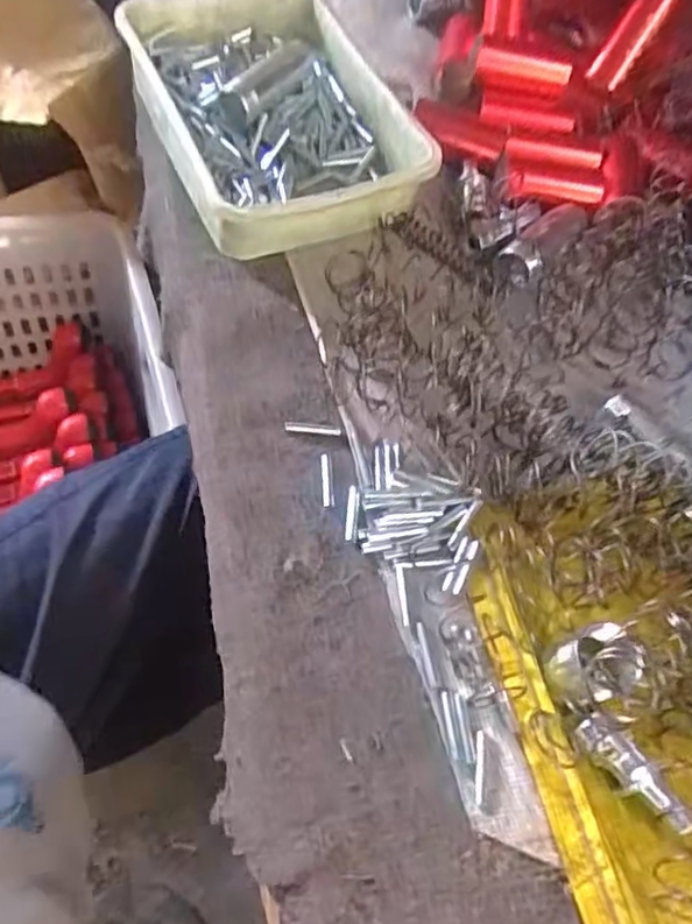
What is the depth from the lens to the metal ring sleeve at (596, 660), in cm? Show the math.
Opposite edges: (546, 666), (647, 665)
Physical size across the view ≈ 4.1 cm
Apparent size = sqrt((647 - 546)^2 + (666 - 665)^2) = 101 px
Focal length ≈ 730 px
Distance = focal length * physical size / apparent size = 730 * 4.1 / 101 = 29.6 cm
